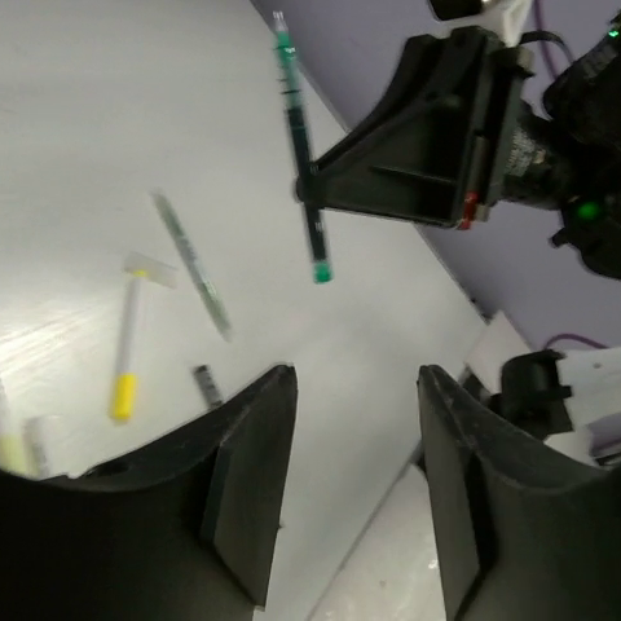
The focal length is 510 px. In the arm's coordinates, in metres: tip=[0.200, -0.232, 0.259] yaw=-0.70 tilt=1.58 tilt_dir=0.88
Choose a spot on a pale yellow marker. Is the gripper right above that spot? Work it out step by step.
Pale yellow marker: pixel (142, 268)
Spot straight below the gripper: (84, 552)
Error right in the picture ≈ -0.029 m (as if seen from straight overhead; perspective puts the point's pixel right of the landing spot)
Error up in the picture ≈ 0.213 m
Picture right, in the arm's axes = (cos(yaw), sin(yaw)) = (cos(-0.70), sin(-0.70)) = (0.765, -0.644)
Picture up, in the arm's axes = (-sin(yaw), cos(yaw)) = (0.644, 0.765)
Move = error right · picture right + error up · picture up = -0.029 · (0.765, -0.644) + 0.213 · (0.644, 0.765) = (0.115, 0.182) m
New position = tip + move = (0.200, -0.232) + (0.115, 0.182) = (0.315, -0.050) m
Length of the move = √(0.115² + 0.182²) = 0.215 m
Lined up (within 0.02 m)? 0.215 ≥ 0.02, so no
